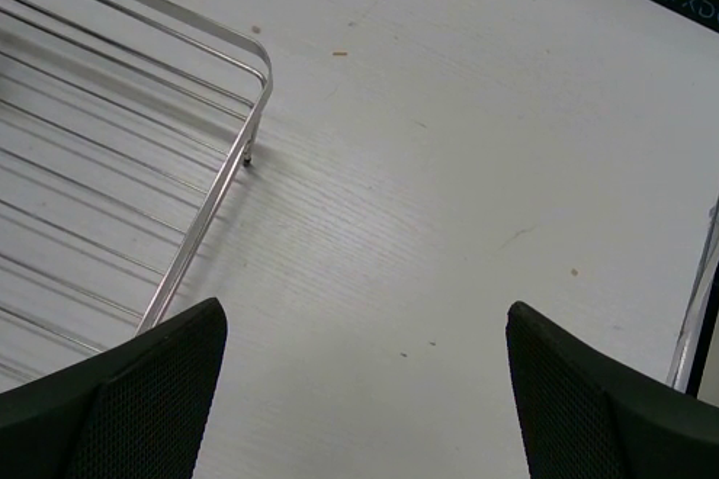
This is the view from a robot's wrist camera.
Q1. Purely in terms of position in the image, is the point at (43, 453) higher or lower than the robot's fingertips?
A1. The point at (43, 453) is lower in the image.

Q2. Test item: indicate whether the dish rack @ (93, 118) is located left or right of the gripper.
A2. Looks like left.

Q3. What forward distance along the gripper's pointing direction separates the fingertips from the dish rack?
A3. Approximately 9.7 inches.

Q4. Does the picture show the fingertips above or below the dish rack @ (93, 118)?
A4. The fingertips appear below the dish rack @ (93, 118) in the picture.

